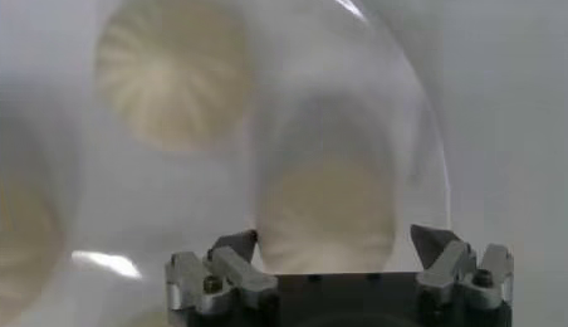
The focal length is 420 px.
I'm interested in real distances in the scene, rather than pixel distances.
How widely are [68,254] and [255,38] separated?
0.154m

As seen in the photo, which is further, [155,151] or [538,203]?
[538,203]

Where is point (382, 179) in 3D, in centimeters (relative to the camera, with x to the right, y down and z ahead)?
(5.8, 0.9, 23.9)

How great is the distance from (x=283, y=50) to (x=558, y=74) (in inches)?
7.84

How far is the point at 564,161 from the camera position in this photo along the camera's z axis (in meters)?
0.277

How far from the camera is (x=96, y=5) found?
22.0cm

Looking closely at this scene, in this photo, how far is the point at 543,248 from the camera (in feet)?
0.910

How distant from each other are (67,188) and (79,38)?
79mm

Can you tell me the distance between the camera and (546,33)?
0.887 ft

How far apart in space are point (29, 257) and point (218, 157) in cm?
10.5

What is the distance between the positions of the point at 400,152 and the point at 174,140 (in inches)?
5.08

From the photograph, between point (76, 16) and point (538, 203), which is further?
point (538, 203)

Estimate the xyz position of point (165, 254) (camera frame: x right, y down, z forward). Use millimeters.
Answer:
(-66, 51, 241)

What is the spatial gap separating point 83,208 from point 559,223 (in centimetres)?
30.8

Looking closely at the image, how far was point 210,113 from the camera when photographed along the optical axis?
8.94 inches

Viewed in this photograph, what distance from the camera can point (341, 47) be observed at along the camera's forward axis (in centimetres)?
23.3

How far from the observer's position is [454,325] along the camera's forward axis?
5.52 inches

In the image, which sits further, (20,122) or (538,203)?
(538,203)

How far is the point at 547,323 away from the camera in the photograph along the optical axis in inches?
11.02

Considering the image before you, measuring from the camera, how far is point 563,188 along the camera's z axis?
27.8 cm

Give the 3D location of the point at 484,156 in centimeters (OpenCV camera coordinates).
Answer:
(13.6, -0.5, 26.8)
